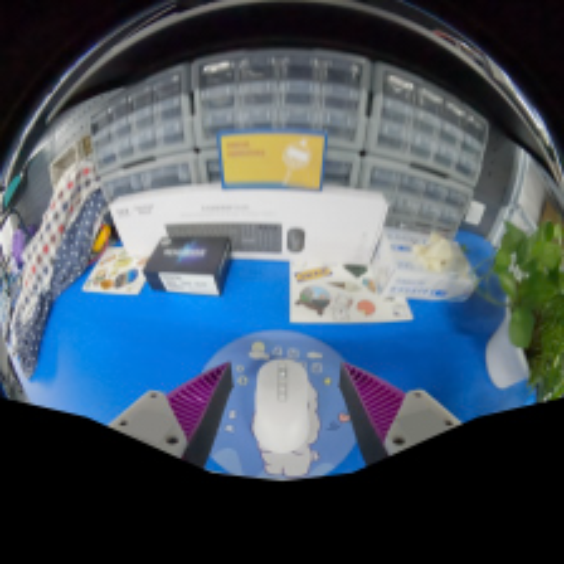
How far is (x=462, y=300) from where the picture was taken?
0.344 meters

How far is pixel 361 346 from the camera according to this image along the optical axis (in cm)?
29.6

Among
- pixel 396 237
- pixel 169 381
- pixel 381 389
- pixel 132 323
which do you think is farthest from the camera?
pixel 396 237

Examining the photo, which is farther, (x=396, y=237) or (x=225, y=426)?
(x=396, y=237)

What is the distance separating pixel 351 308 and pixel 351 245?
0.113m

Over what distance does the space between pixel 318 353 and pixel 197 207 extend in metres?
0.297

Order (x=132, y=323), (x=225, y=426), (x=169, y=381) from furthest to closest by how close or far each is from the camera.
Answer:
(x=132, y=323), (x=169, y=381), (x=225, y=426)

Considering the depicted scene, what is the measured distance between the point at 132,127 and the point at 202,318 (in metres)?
0.401

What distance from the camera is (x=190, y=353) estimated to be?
28.3cm

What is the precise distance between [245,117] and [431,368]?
1.616 ft

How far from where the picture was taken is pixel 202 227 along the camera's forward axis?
1.195 ft

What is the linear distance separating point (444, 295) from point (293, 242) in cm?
30.9

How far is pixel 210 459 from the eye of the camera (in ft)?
0.604

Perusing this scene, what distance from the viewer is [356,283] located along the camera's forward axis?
1.228 ft

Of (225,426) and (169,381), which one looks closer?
(225,426)

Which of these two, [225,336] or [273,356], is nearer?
[273,356]

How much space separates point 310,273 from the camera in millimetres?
389

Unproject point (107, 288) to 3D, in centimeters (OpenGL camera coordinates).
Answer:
(-37.7, -1.5, -35.8)

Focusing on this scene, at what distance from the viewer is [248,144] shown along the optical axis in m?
0.257

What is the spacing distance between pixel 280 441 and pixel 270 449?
0.063ft

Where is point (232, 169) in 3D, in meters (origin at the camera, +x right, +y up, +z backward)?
(-0.072, 0.162, -0.286)

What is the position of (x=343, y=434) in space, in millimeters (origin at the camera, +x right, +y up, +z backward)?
(73, -183, -208)

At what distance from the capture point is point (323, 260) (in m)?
0.403
